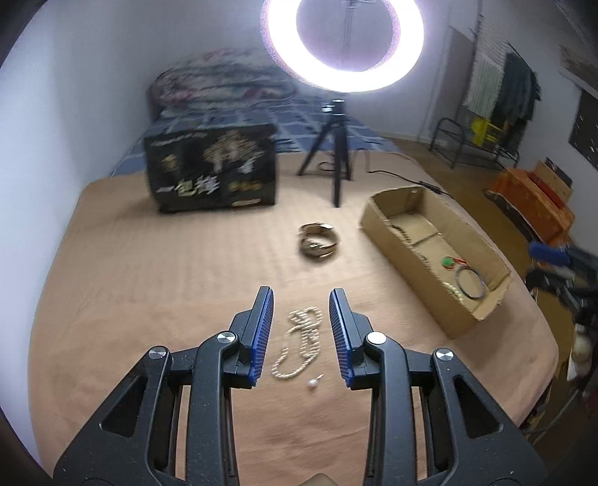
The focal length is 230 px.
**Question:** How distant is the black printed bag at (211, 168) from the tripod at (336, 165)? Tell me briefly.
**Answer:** Looks like 22.6 centimetres.

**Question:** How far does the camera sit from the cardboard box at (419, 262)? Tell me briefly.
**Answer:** Approximately 27.2 centimetres.

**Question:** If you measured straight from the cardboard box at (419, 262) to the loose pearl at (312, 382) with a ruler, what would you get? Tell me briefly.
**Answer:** About 19.7 centimetres.

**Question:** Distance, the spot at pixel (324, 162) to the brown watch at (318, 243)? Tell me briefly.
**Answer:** Just about 30.3 centimetres.

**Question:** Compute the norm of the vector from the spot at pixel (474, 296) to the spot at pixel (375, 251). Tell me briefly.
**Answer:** I'd say 19.3 centimetres.

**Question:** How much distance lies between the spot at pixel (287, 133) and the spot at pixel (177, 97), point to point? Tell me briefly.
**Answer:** I'd say 58.1 centimetres.

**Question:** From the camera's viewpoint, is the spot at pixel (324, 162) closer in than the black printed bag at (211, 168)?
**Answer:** No

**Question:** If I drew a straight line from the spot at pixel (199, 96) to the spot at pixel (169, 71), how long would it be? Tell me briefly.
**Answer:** That's roughly 19.7 centimetres.

